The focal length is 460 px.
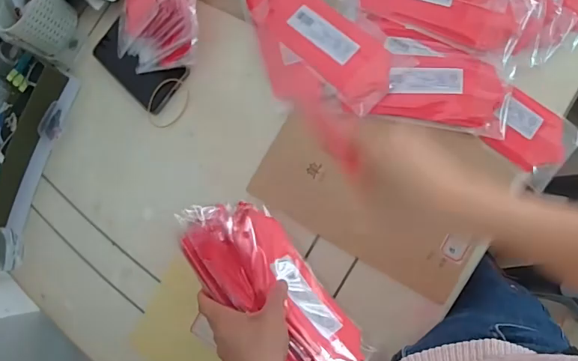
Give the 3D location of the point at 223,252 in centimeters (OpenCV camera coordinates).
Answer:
(-6.8, 6.9, 45.7)

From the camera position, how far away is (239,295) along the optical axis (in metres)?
0.43

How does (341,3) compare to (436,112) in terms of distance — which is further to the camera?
(341,3)

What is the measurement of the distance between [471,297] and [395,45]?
0.32 meters

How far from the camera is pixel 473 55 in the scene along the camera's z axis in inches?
18.60

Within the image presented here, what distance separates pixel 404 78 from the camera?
0.50 metres

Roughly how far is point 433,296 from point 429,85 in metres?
0.23

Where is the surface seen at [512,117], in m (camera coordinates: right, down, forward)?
(0.241, -0.074, 0.459)

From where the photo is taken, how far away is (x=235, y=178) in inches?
21.52

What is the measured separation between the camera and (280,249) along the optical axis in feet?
1.59

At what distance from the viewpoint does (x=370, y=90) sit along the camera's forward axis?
1.652ft

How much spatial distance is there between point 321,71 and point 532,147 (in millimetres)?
256

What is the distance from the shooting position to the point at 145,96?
1.927ft

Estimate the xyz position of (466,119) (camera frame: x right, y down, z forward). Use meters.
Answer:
(0.189, -0.068, 0.469)

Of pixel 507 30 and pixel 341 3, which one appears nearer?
pixel 507 30

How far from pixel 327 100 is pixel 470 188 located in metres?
0.25

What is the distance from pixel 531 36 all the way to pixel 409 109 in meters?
0.17

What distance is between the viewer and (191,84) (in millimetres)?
581

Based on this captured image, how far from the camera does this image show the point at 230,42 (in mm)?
572

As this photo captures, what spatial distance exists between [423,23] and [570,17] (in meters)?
0.19
